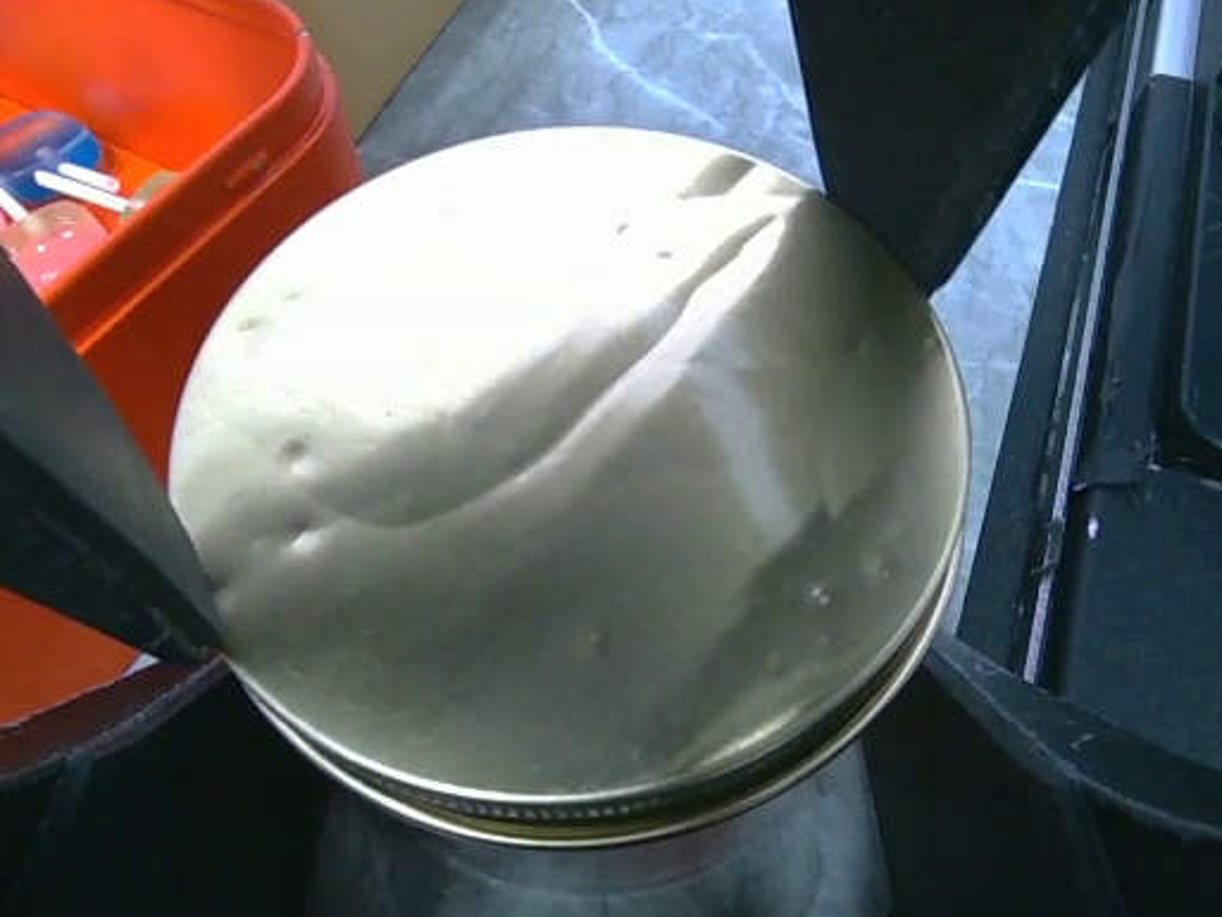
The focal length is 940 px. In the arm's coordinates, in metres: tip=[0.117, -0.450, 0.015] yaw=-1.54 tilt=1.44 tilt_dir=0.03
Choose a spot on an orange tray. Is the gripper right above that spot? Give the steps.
Orange tray: at (201, 82)
Going straight down, the gripper lands at: (607, 609)
Error right in the picture ≈ -0.076 m
Error up in the picture ≈ 0.088 m
Picture right, in the arm's axes = (cos(yaw), sin(yaw)) = (cos(-1.54), sin(-1.54)) = (0.031, -1.000)
Picture up, in the arm's axes = (-sin(yaw), cos(yaw)) = (1.000, 0.031)
Move = error right · picture right + error up · picture up = -0.076 · (0.031, -1.000) + 0.088 · (1.000, 0.031) = (0.086, 0.079) m
New position = tip + move = (0.117, -0.450) + (0.086, 0.079) = (0.203, -0.371) m
Length of the move = √(0.086² + 0.079²) = 0.117 m
Lined up (within 0.02 m)? 0.117 ≥ 0.02, so no
